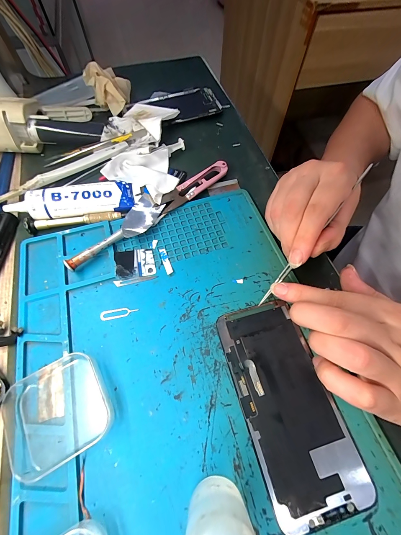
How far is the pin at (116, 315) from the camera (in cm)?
20.8
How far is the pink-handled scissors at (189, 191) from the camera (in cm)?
27.1
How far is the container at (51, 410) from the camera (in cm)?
16.8
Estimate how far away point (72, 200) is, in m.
0.238
